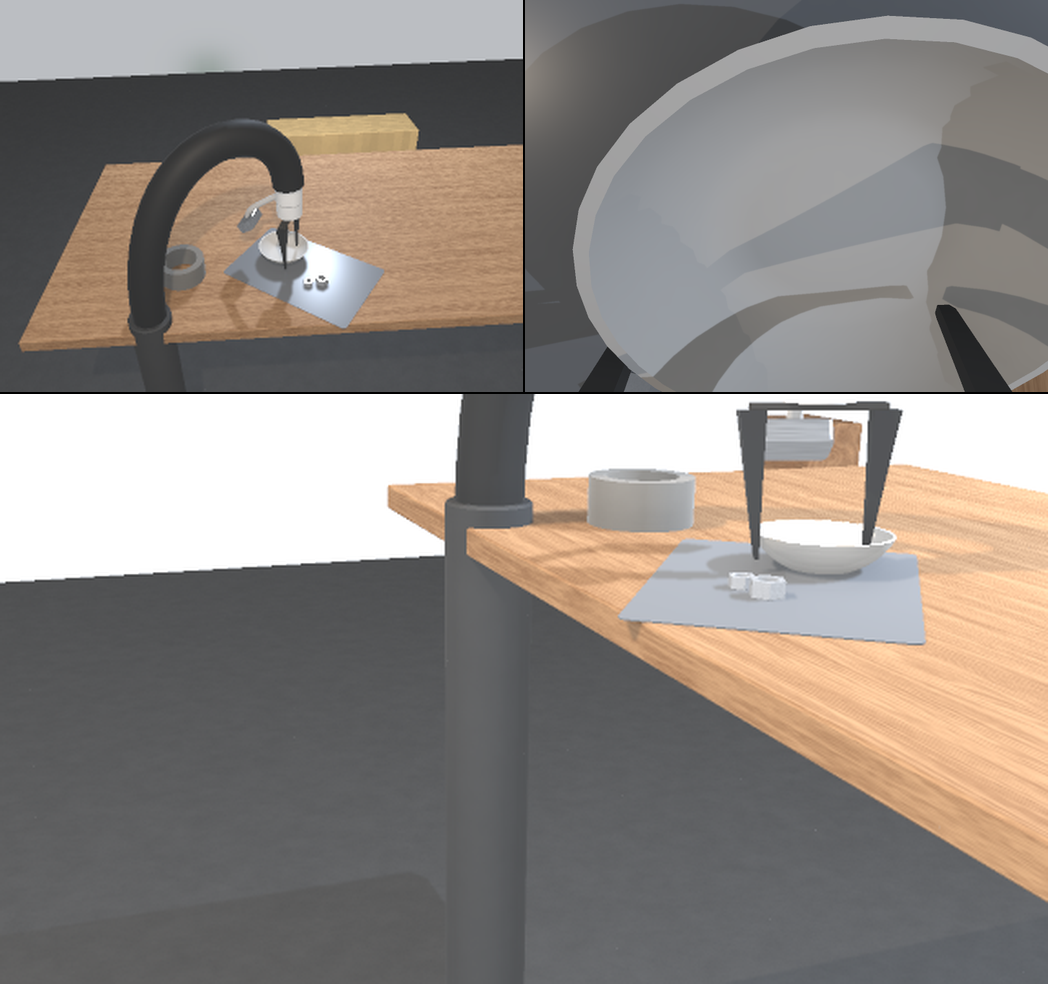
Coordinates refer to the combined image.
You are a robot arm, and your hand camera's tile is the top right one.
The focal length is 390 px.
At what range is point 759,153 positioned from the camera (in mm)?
94

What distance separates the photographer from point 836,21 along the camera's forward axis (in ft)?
0.268

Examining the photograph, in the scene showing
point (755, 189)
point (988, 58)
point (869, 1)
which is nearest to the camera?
point (988, 58)

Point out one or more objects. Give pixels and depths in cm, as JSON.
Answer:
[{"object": "bowl", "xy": [828, 214], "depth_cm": 10.6}]

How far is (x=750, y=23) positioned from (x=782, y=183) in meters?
0.038

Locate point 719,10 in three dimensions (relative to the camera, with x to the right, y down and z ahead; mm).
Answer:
(-14, -38, 80)

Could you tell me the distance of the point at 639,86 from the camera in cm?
8.9

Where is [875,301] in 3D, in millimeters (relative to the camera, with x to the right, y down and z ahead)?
(29, 35, 127)

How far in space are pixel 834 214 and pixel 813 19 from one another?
0.049 m

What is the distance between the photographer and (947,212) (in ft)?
0.349

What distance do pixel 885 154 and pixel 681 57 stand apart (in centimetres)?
5.3

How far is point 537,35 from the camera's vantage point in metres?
0.082

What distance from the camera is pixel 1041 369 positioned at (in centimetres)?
10.4

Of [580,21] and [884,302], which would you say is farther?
[884,302]

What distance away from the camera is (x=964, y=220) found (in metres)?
0.107

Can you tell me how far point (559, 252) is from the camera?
0.384 feet

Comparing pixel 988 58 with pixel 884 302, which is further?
pixel 884 302
